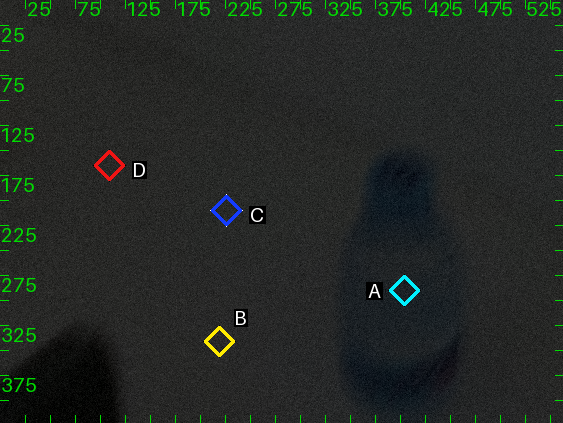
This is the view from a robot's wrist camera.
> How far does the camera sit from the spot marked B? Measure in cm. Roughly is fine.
62 cm, roughly.
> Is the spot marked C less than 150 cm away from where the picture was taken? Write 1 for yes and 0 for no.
1
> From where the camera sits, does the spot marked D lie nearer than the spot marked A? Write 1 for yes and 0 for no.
0
